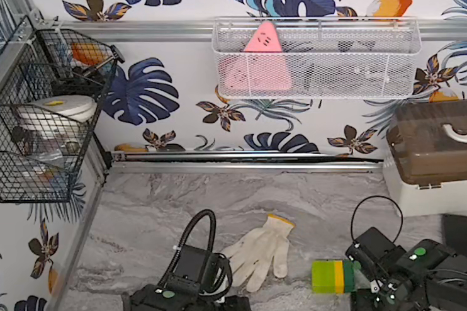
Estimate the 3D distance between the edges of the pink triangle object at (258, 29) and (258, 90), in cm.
11.2
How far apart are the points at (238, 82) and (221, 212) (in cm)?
35.8
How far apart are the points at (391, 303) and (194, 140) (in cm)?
80.2
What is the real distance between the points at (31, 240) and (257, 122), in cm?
58.6
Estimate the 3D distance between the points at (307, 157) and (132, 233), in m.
0.503
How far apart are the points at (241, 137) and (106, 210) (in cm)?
39.2
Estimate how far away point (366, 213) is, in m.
1.153
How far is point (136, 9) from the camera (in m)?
0.932
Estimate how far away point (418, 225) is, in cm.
113.0
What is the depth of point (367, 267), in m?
0.705
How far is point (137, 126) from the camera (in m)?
1.232
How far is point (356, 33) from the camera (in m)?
0.941
